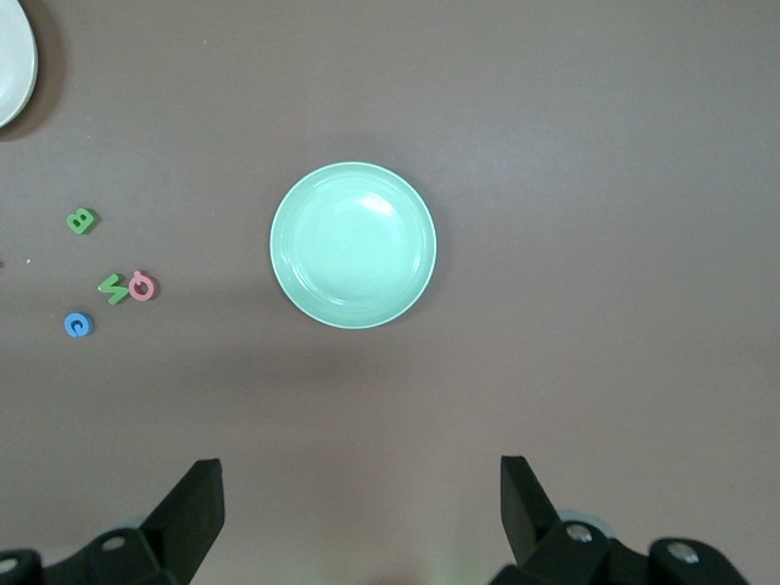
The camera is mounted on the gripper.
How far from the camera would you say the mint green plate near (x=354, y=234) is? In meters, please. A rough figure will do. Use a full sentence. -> In this image, the depth of the mint green plate near (x=354, y=234) is roughly 0.58 m.
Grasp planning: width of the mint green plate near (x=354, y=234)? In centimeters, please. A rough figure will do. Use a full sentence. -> The span of the mint green plate near (x=354, y=234) from edge to edge is 20 cm.
